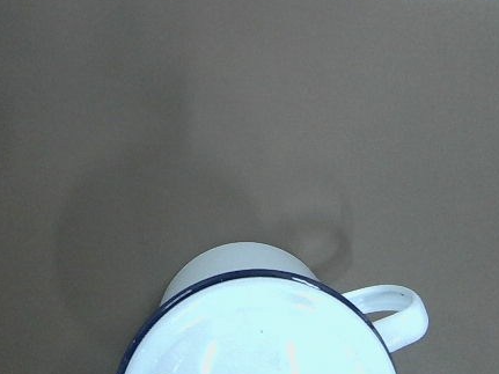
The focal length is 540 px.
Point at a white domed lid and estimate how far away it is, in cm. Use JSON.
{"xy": [272, 339], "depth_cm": 19.4}
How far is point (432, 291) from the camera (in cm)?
30.6
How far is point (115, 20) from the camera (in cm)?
30.4
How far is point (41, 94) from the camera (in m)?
0.30
